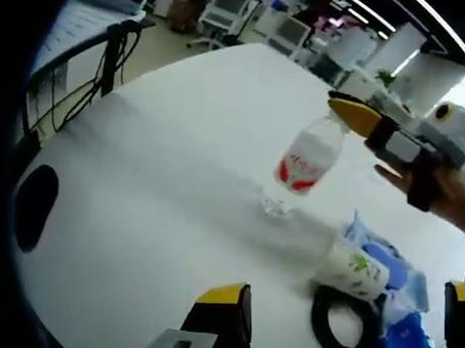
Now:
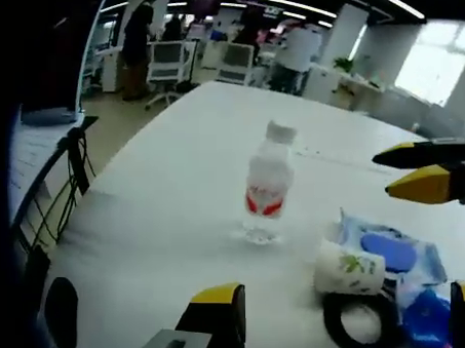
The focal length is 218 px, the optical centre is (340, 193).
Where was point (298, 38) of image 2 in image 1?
[354, 37]
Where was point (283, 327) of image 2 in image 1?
[271, 305]
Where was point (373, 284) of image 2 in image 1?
[372, 290]
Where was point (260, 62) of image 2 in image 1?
[309, 45]
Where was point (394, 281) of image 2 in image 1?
[385, 295]
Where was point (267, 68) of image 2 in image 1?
[314, 54]
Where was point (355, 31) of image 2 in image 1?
[407, 51]
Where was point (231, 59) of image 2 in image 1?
[285, 31]
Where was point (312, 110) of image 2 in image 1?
hidden
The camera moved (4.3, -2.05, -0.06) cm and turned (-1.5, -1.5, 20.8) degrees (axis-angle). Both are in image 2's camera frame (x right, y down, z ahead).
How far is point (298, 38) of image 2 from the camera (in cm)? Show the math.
Match in image 1: (354, 37)
Lens distortion: too large to triangulate
Estimated depth ~ 206.7 cm
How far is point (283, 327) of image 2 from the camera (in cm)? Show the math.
Match in image 1: (271, 305)
Lens distortion: too large to triangulate
Estimated depth ~ 21.1 cm
